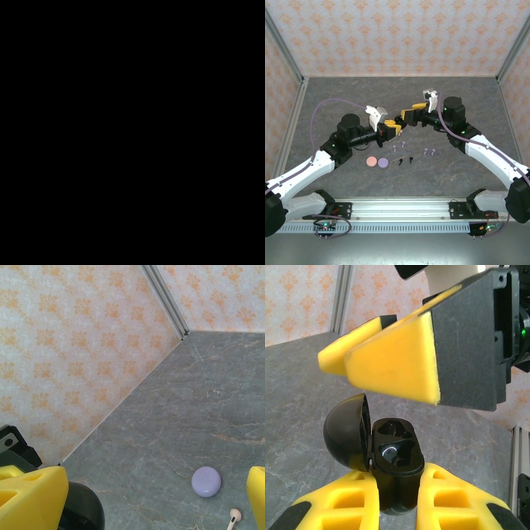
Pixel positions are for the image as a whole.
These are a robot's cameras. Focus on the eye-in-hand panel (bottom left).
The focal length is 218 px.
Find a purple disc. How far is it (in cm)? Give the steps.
Pixel: (206, 481)
Edges: (206, 466), (206, 497)
Apparent size = 497 - 466 = 31 px
Physical size ≈ 4.8 cm
Depth = focal length × physical size / apparent size = 218 × 4.8 / 31 = 33.8 cm
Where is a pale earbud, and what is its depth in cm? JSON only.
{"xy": [234, 518], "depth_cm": 30.5}
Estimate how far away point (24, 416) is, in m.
0.643
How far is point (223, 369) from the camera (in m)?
0.551
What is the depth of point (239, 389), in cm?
47.8
